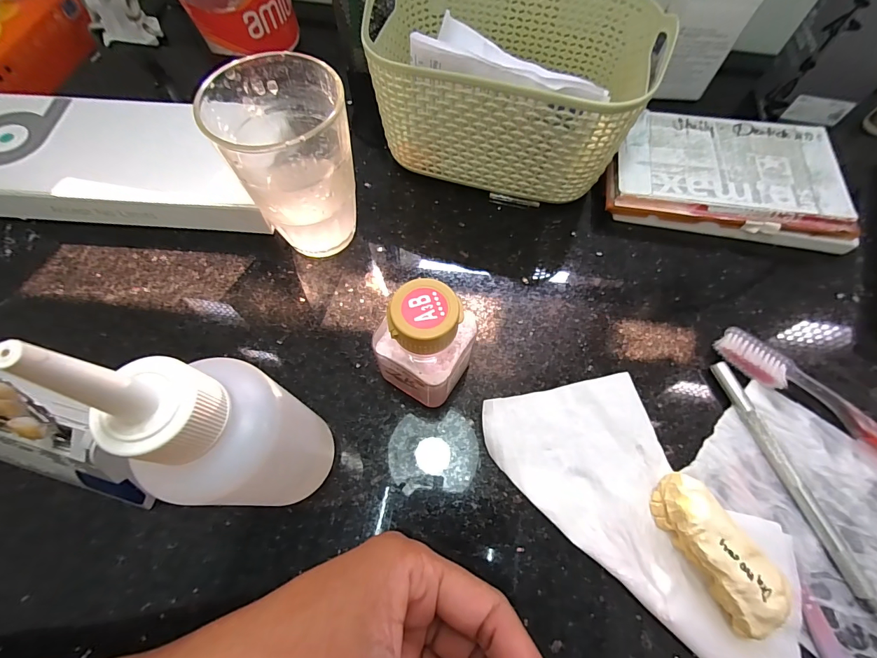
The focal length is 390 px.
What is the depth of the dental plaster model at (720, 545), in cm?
17.3
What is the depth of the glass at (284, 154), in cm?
22.3
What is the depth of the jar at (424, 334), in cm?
19.2
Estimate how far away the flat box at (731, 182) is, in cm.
27.3
